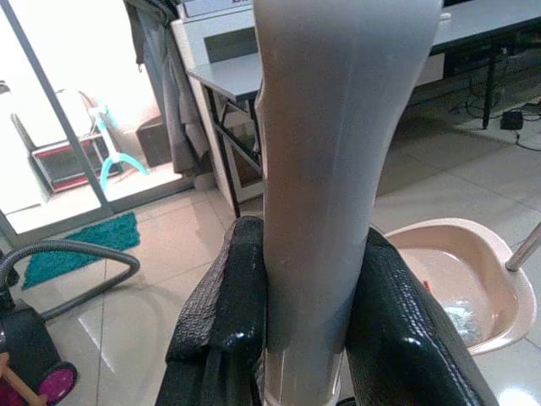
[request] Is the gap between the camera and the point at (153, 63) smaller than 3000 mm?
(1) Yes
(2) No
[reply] 1
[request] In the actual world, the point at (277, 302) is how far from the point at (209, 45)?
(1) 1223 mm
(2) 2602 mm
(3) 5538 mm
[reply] 1
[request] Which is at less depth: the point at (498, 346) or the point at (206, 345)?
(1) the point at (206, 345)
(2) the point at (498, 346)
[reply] 1
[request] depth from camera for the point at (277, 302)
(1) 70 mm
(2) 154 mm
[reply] 1
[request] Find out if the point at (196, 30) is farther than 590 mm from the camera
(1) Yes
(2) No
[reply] 1
